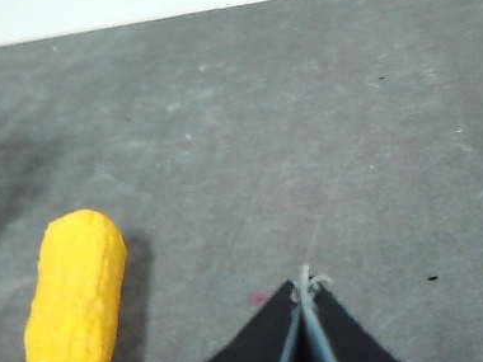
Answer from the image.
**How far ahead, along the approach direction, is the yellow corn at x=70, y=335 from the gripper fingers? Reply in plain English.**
The gripper's remaining advance to be level with the yellow corn at x=70, y=335 is 9.7 cm.

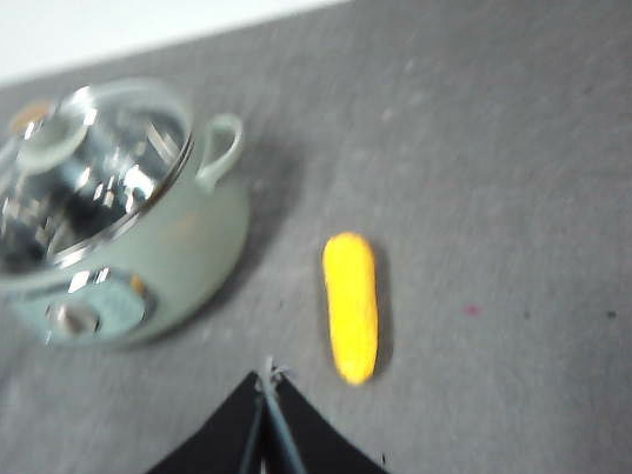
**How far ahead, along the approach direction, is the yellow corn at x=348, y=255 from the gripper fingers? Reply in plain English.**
The gripper's remaining advance to be level with the yellow corn at x=348, y=255 is 29.0 cm.

